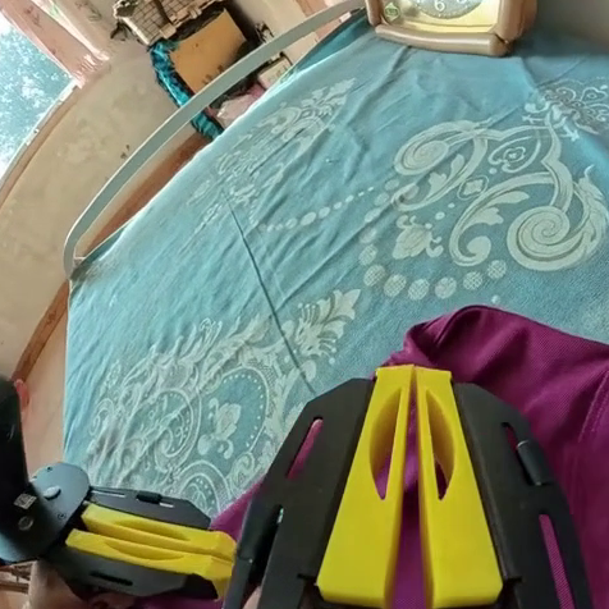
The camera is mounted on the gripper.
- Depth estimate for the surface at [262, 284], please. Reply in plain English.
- In this image, the depth of the surface at [262, 284] is roughly 362 millimetres.
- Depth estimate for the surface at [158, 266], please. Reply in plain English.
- In this image, the depth of the surface at [158, 266] is roughly 546 millimetres.
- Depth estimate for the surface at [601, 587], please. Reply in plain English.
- In this image, the depth of the surface at [601, 587] is roughly 90 millimetres.
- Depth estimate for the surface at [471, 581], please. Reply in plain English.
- In this image, the depth of the surface at [471, 581] is roughly 46 millimetres.
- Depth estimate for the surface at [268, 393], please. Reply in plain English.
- In this image, the depth of the surface at [268, 393] is roughly 288 millimetres.
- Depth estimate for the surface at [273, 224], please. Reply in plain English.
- In this image, the depth of the surface at [273, 224] is roughly 411 millimetres.
